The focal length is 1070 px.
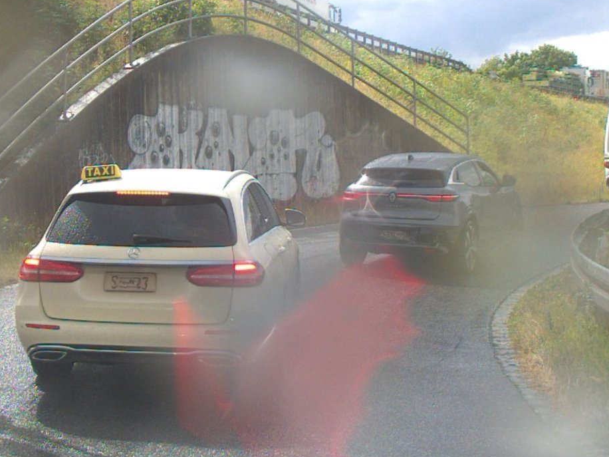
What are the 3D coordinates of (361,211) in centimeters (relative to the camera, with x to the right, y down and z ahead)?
(75, -22, 1441)

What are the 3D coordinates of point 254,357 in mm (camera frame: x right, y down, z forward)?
(-316, 776, 6845)

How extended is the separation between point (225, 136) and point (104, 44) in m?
3.73

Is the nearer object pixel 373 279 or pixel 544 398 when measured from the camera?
pixel 544 398

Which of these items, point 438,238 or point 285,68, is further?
point 285,68

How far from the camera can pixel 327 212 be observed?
22395mm

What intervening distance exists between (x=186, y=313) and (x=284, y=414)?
847mm

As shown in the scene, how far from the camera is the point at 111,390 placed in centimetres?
714

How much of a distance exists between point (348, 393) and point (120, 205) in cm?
200

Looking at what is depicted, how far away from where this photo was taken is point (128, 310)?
6736 mm

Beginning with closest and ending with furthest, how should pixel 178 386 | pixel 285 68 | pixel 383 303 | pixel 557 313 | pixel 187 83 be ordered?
pixel 178 386
pixel 557 313
pixel 383 303
pixel 187 83
pixel 285 68

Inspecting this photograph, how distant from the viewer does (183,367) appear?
6718 millimetres

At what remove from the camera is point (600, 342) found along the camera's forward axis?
8599 mm

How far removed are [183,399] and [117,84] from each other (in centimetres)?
1337

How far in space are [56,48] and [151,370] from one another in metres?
15.3

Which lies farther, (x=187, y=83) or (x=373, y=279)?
(x=187, y=83)

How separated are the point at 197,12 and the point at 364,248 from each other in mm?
9361

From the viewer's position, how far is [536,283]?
13.4 metres

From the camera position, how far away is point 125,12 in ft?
74.4

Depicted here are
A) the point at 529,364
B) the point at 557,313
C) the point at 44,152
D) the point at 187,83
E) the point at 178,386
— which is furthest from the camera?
the point at 187,83

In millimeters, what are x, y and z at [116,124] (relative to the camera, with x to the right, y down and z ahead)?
(-3391, -1781, 19138)

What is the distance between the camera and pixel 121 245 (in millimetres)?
6760

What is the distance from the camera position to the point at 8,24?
20416mm
